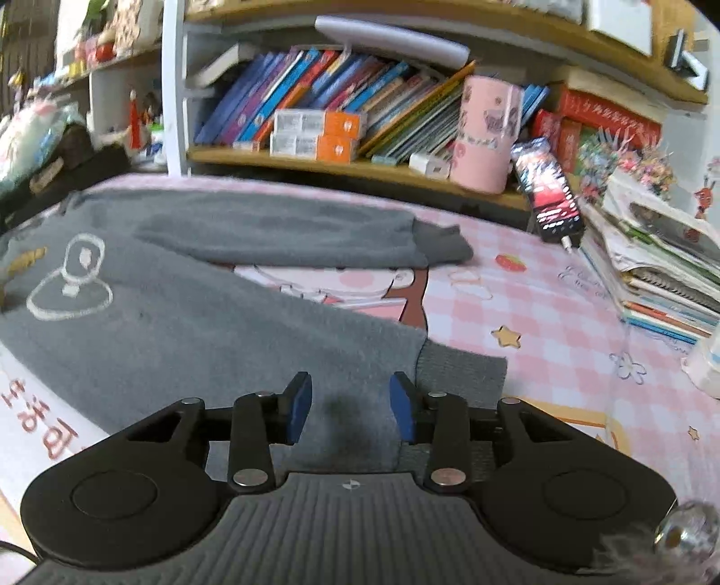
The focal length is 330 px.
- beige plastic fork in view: N.
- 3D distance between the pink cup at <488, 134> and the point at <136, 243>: 428 millimetres.
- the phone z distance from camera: 403 millimetres.
